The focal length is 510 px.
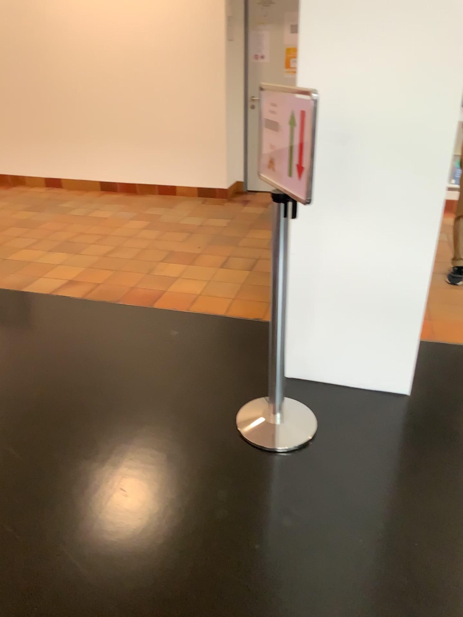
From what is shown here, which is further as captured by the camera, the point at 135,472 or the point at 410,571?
the point at 135,472

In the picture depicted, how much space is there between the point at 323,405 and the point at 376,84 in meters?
1.37

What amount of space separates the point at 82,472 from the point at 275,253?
3.72ft

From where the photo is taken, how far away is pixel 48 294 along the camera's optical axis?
349cm

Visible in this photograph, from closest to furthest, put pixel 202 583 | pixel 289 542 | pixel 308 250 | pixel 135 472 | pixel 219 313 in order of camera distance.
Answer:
1. pixel 202 583
2. pixel 289 542
3. pixel 135 472
4. pixel 308 250
5. pixel 219 313

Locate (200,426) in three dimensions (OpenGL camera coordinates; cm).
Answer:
(-13, -55, -225)

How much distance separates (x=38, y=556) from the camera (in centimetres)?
166

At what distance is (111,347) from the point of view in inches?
113

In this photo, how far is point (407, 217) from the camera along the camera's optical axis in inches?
81.9

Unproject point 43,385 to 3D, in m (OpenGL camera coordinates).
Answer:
(-0.92, -0.41, -2.52)

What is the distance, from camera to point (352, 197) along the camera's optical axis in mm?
2111

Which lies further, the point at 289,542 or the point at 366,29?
the point at 366,29

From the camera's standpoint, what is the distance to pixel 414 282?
7.15 ft

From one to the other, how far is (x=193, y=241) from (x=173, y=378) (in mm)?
2046

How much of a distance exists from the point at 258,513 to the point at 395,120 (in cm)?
154

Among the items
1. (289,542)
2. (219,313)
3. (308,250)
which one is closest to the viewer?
(289,542)

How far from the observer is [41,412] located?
233 centimetres

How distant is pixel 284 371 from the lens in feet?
7.91

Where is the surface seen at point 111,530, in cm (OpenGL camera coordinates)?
(-41, -78, -175)

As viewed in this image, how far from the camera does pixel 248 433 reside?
2.17 meters

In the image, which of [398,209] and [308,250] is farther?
[308,250]

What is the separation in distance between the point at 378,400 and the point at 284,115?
1.40 metres

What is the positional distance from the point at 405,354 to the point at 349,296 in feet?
1.24
